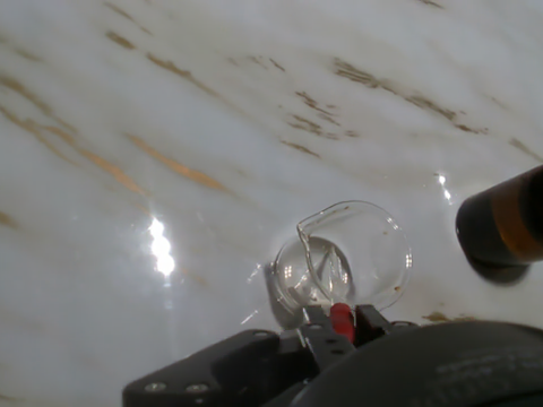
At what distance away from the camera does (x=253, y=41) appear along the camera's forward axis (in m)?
0.365

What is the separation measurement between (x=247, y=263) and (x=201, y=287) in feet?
0.106

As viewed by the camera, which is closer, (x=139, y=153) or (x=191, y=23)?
(x=139, y=153)

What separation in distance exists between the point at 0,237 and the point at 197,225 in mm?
112

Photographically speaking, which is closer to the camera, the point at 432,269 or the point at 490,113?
the point at 432,269

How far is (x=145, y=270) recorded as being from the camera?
30.3cm

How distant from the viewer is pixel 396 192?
0.364 metres

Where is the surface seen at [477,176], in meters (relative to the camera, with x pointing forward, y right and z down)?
(0.386, 0.153, -0.020)

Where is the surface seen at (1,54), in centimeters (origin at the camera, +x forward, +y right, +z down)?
(31.3, -16.7, -9.2)

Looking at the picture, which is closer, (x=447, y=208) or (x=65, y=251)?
(x=65, y=251)

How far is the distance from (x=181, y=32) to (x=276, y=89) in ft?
0.249

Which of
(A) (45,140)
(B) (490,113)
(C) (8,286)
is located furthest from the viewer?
(B) (490,113)

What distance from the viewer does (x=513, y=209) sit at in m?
0.319

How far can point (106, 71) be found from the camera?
329 millimetres

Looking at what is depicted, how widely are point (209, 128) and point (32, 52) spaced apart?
120 millimetres

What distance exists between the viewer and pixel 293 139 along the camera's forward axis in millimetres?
353

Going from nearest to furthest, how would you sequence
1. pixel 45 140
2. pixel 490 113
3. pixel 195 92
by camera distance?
pixel 45 140 < pixel 195 92 < pixel 490 113

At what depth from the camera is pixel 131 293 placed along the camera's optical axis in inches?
11.71

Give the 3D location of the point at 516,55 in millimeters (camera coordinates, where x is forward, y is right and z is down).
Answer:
(428, 200, -121)

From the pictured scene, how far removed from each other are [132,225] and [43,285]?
0.195 ft

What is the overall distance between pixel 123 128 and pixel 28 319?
12.6cm

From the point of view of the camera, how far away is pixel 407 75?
15.48 inches

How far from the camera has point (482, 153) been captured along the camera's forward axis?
393 millimetres
